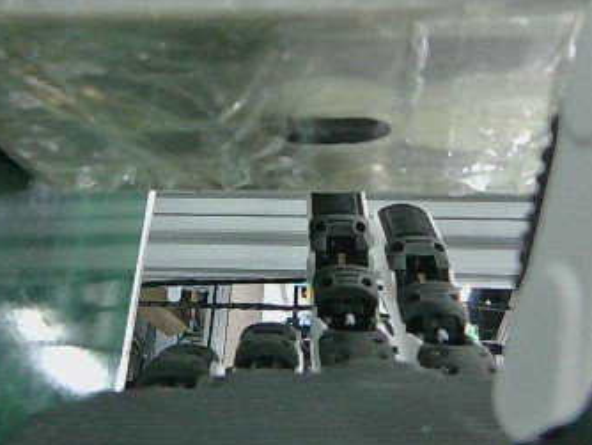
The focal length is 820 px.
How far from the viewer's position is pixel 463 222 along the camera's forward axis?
43.9 centimetres

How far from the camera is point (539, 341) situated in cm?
7.0

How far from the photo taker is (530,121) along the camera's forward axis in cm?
14.3

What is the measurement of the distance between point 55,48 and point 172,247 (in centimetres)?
32.2

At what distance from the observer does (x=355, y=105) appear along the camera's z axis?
141 millimetres

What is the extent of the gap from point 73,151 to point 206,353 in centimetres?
5.1

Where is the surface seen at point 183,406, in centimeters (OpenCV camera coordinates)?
(-1.3, 2.1, 9.5)

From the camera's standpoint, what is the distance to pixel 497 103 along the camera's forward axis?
0.136 m

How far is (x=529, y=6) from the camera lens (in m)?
0.109

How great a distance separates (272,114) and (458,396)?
6.7 centimetres

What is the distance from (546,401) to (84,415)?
0.051 metres

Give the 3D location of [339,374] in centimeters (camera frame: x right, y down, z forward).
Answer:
(0.5, 1.9, 10.3)

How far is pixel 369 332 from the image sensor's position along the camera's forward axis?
17.1cm

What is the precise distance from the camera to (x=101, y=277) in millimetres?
279

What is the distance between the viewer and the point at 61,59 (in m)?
0.129

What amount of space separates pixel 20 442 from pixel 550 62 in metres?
0.086

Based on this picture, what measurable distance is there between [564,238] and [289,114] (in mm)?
83

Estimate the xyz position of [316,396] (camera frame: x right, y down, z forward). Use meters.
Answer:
(0.002, 0.020, 0.098)
